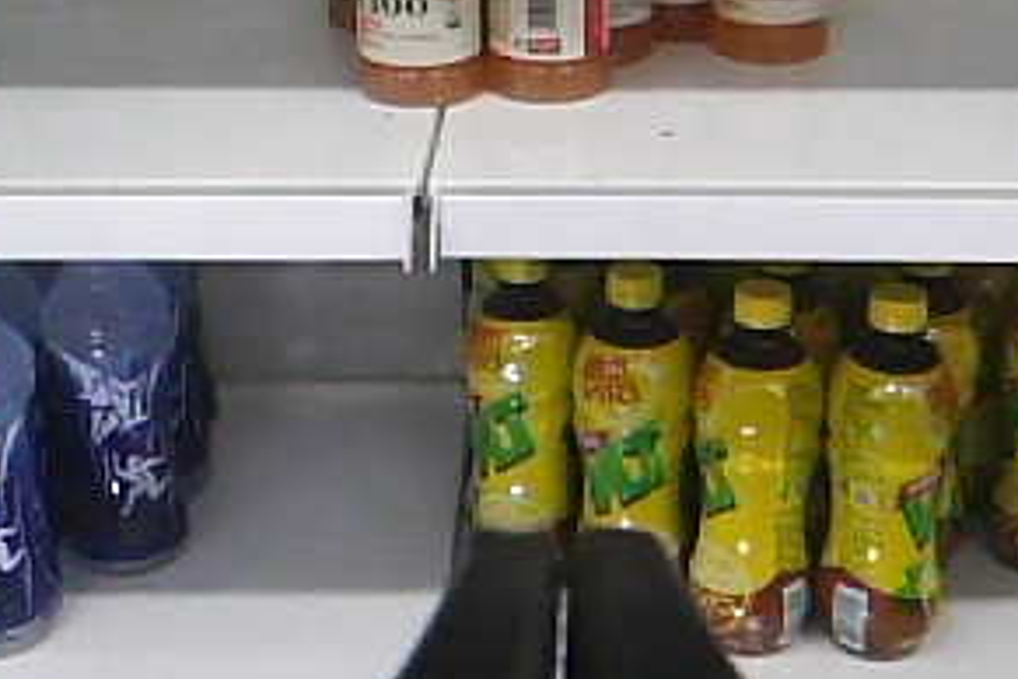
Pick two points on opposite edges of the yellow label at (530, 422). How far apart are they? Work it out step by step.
Actual span ≈ 5.3 cm
Opposite edges: (474, 424), (569, 422)
Span in the image = sqrt((569 - 474)^2 + (424 - 422)^2) = 95 px
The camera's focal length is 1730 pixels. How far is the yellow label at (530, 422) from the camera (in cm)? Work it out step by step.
Distance from the camera = focal length * actual span / span in the image = 1730 * 5.3 / 95 = 96.5 cm
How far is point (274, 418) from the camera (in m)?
1.174
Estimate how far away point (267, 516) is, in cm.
107.5
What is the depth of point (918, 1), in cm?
103.6
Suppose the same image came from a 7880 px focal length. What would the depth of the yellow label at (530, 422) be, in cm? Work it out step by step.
Distance from the camera = focal length * actual span / span in the image = 7880 * 5.3 / 95 = 439.6 cm
